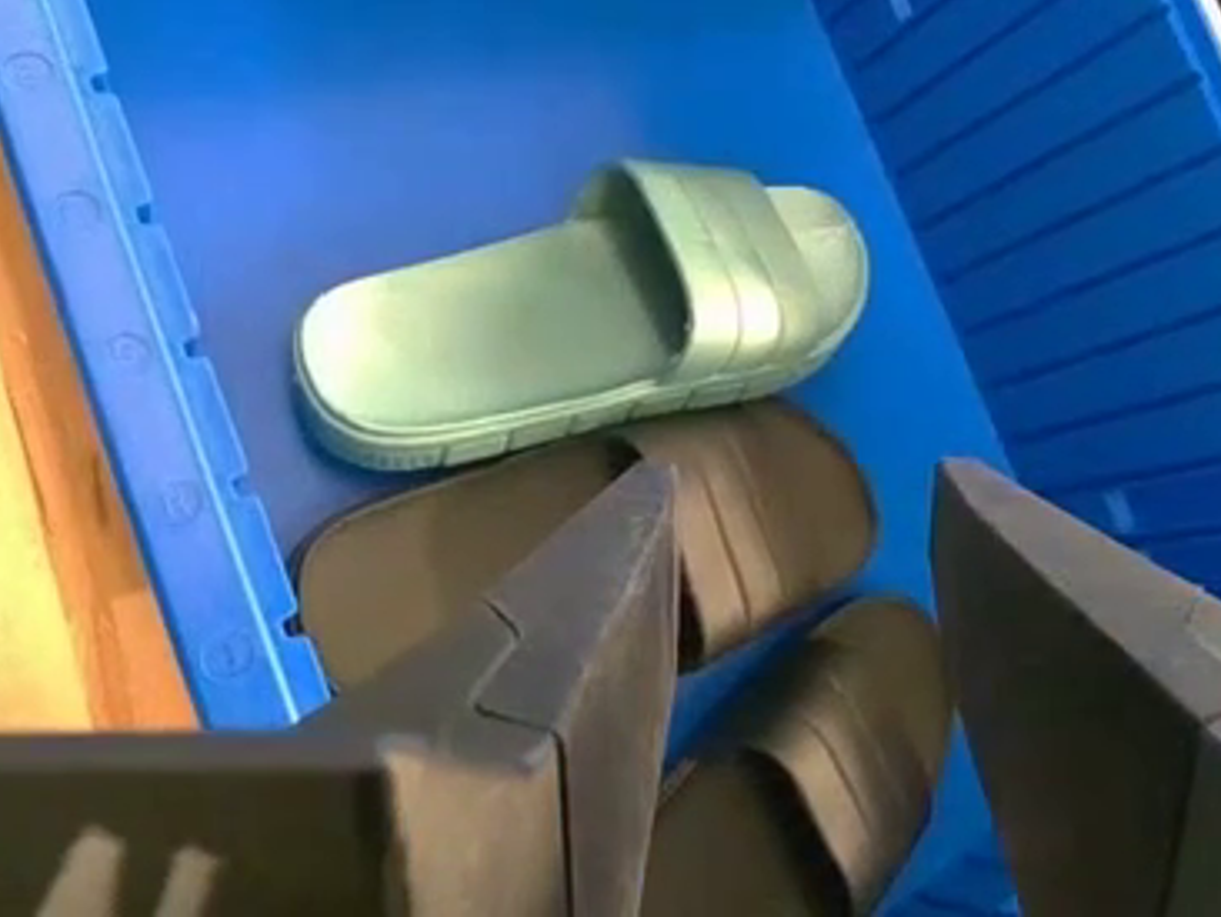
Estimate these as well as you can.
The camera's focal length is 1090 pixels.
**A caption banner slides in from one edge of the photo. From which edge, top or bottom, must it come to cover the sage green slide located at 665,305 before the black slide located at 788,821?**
top

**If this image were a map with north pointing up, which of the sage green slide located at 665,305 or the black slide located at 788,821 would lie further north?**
the sage green slide

